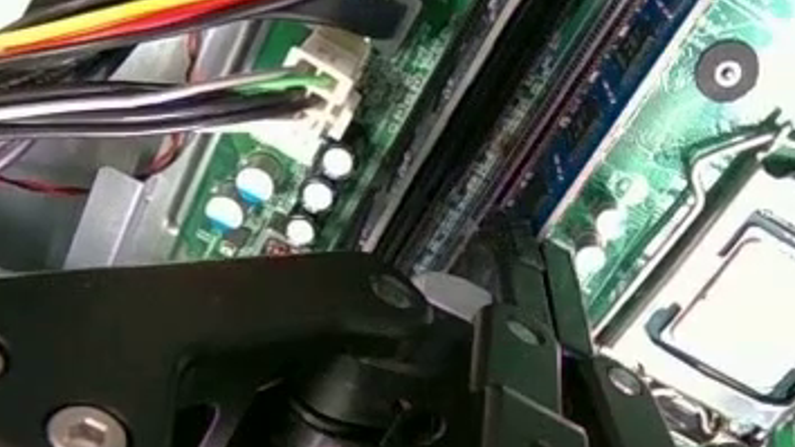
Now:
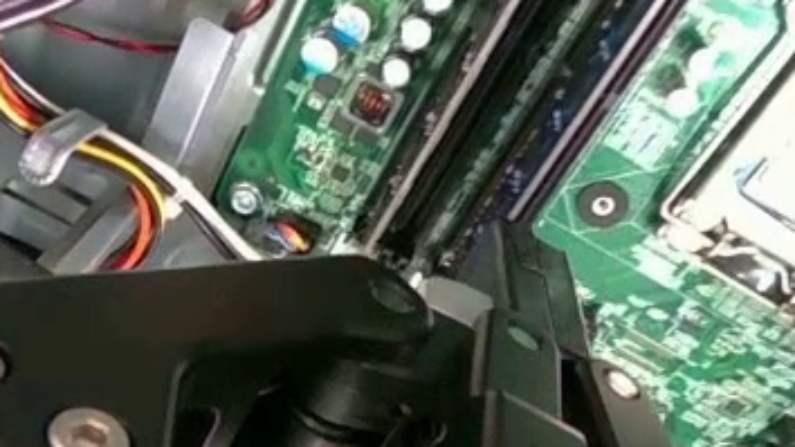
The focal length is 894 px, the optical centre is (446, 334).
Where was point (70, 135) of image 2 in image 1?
out of view
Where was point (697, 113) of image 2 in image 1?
[608, 264]
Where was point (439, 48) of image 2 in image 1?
[347, 201]
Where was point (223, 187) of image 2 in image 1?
hidden
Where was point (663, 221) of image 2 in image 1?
hidden
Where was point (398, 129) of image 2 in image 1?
hidden
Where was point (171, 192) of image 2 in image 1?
hidden
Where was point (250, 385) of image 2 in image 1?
on the gripper
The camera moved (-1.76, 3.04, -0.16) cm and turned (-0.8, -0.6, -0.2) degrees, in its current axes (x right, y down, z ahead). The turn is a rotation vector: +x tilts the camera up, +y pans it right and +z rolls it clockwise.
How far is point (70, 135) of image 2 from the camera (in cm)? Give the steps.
Same point in image 1: out of view, so can't triangulate
Depth by eye ~ 18.4 cm
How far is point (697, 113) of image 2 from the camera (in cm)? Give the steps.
Same point in image 1: (608, 264)
Lens distortion: small
Corrected for the turn = (608, 264) rotated by (0.8, 0.6, 0.2) degrees = (618, 252)
Parallax in y = 252 - 113 = 139 px
Pixels from centre = 252 - 334 = -82 px
Depth = (focal length * move down - pixels from centre * move ahead) / parallax = (894 * 3.04 - (-82) * (-0.16)) / 139 = (2717.76 - 13.12) / 139 = 2704.64 / 139 = 19.5 cm
